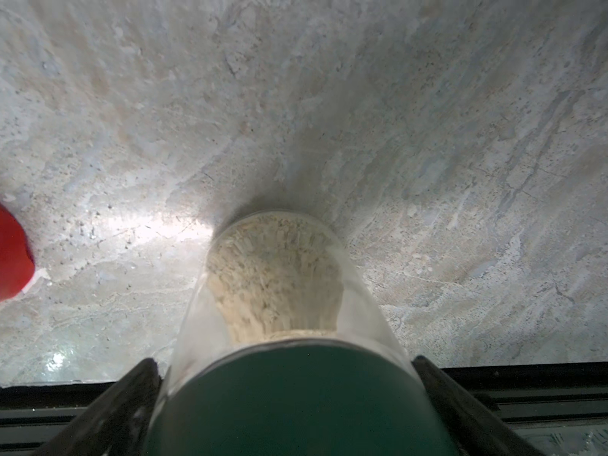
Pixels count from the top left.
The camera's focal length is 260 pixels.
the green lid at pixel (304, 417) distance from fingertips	4.5 cm.
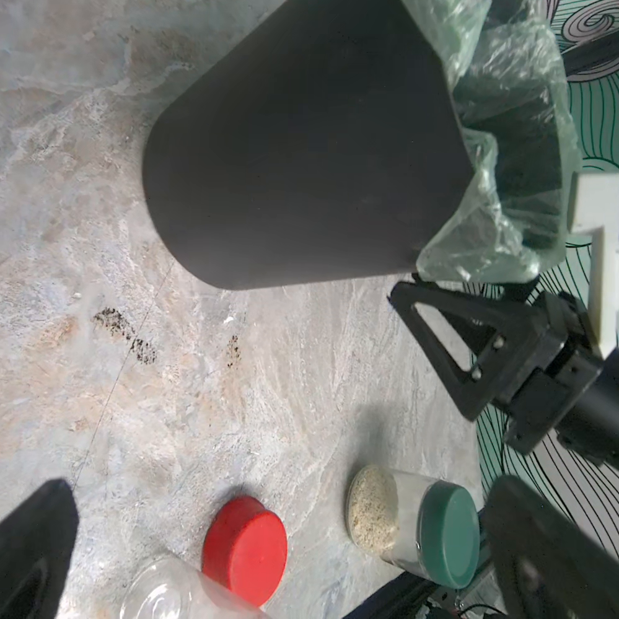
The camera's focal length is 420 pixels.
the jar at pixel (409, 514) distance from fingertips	38.2 cm.
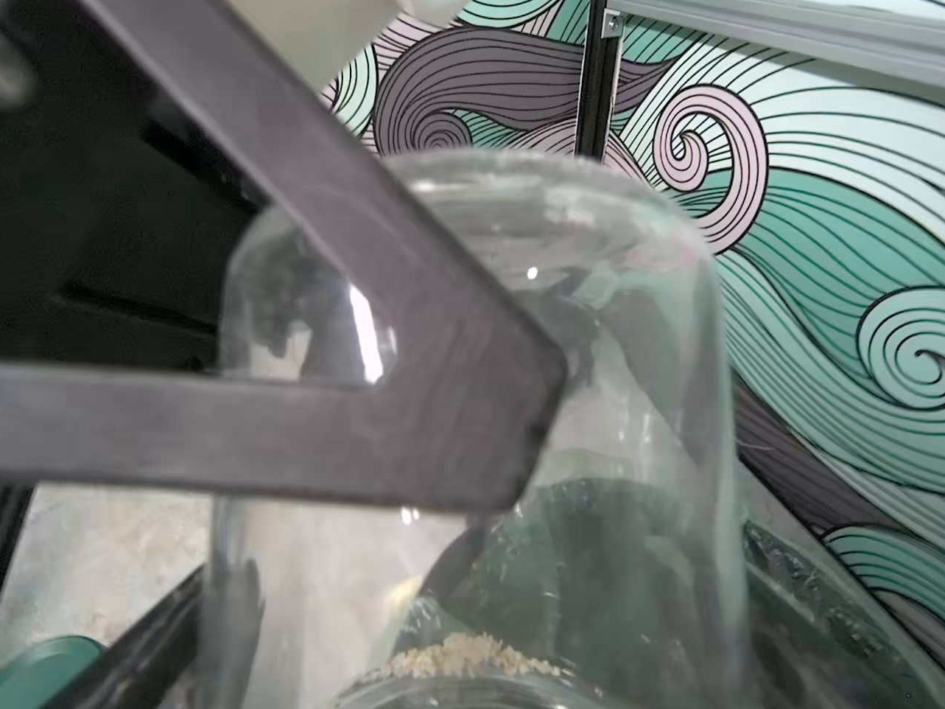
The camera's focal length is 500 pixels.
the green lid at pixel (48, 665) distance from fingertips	37.1 cm.
